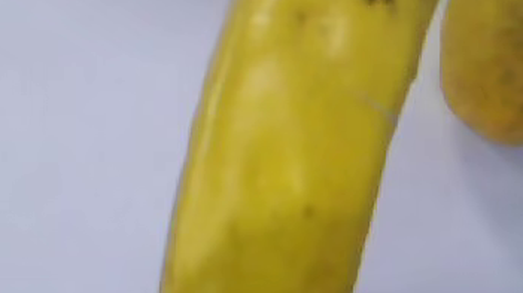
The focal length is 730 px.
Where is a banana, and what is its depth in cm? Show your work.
Pixel: (313, 69)
Edge pixels: (177, 204), (364, 241)
Size in the image = sqrt((364 - 177)^2 + (241 - 204)^2) = 191 px
Actual size: about 2.9 cm
Depth = focal length * actual size / size in the image = 730 * 2.9 / 191 = 11.1 cm
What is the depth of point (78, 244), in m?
0.299
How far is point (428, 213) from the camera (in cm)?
31.4
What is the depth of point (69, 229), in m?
0.298
